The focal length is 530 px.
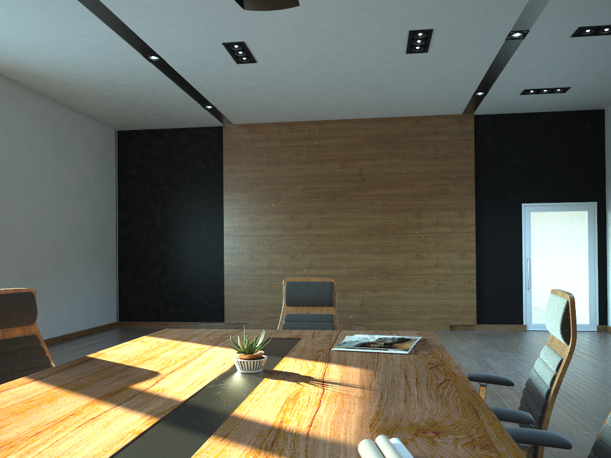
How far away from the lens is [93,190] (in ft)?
30.2

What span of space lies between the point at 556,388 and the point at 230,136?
8329 mm

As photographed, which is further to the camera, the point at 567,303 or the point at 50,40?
the point at 50,40

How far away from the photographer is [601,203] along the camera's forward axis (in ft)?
29.0

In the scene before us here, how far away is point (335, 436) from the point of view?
1.41 m

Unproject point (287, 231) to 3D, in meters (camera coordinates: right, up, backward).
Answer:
(-0.31, 0.40, -9.46)

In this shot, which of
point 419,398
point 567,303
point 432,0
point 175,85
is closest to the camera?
point 419,398

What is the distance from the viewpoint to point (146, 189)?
9929 millimetres

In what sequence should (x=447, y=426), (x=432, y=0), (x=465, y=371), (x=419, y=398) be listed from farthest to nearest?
(x=465, y=371)
(x=432, y=0)
(x=419, y=398)
(x=447, y=426)

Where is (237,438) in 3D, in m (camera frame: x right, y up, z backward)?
(-0.18, -0.49, -1.40)

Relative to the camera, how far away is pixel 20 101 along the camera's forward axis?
7.35 meters

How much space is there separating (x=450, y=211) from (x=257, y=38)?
15.5 ft

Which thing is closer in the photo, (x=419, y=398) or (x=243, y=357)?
(x=419, y=398)

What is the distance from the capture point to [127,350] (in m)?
2.75

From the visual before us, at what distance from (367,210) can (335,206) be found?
572 mm

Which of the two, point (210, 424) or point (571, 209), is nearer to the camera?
point (210, 424)

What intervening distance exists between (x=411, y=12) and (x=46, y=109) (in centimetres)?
561

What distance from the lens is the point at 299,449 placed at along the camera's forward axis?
4.32ft

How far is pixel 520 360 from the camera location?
21.1 feet

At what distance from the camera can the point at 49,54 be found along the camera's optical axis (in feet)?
20.6

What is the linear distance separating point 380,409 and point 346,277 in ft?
25.2

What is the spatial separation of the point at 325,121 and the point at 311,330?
259 inches

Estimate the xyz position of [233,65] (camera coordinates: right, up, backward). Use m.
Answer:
(-0.92, 2.38, -6.70)
